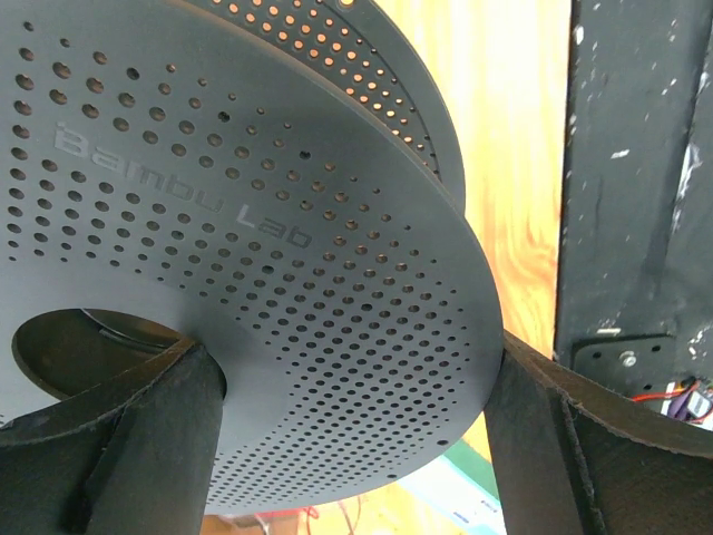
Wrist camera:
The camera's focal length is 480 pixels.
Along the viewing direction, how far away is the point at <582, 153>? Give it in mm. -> I'd say 266 mm.
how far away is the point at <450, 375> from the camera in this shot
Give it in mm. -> Roughly 120 mm.
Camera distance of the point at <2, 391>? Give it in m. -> Looks like 0.121 m.
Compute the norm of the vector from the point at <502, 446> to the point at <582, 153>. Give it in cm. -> Somewhere around 20.5 cm.
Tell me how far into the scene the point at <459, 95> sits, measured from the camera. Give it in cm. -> That's 25.2 cm.
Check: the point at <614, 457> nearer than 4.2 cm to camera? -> No
